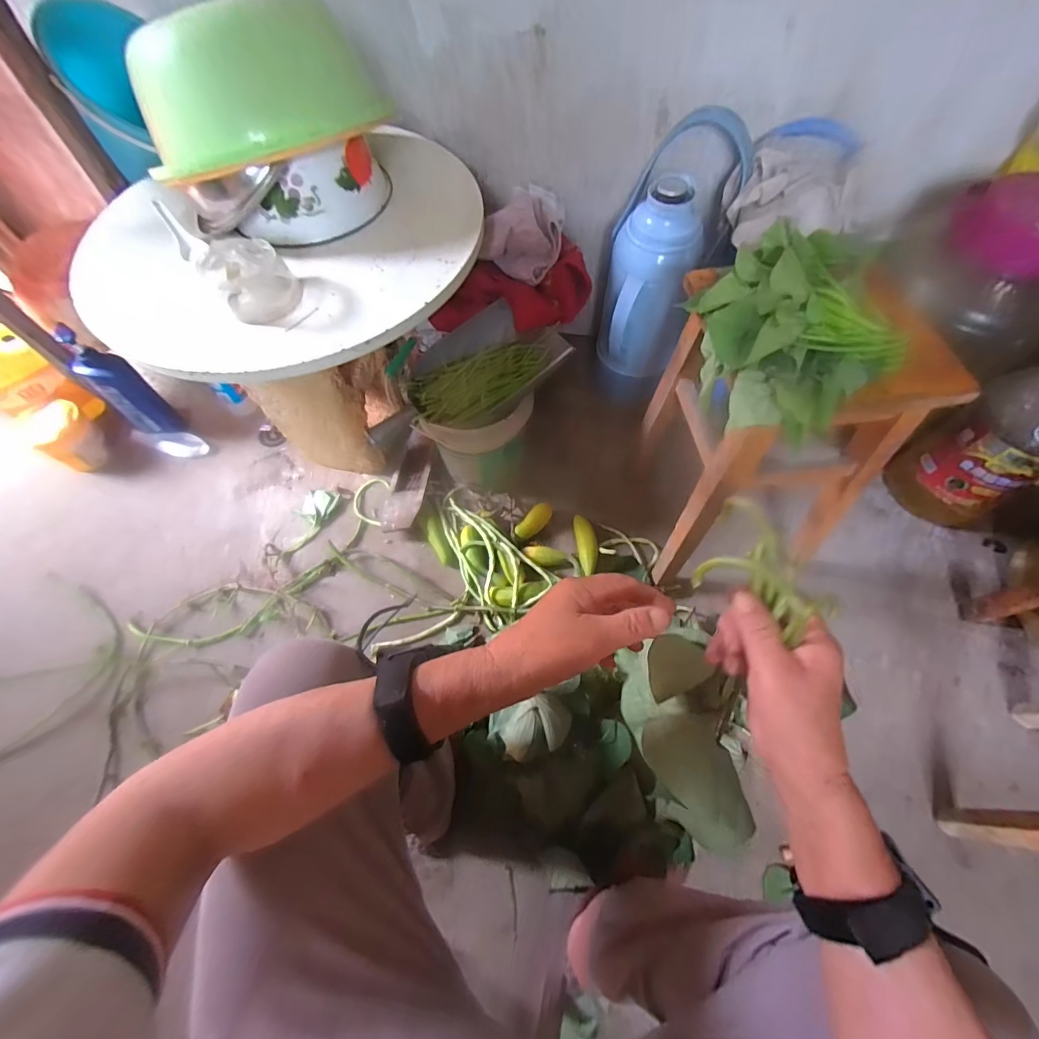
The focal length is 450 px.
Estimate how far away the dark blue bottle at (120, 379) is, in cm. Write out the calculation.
Opposite edges: (56, 326), (177, 432)
Physical size: about 31.9 cm
Size in pixels = sqrt((177 - 56)^2 + (432 - 326)^2) = 161 px
Depth = focal length * physical size / size in pixels = 450 * 31.9 / 161 = 89.2 cm
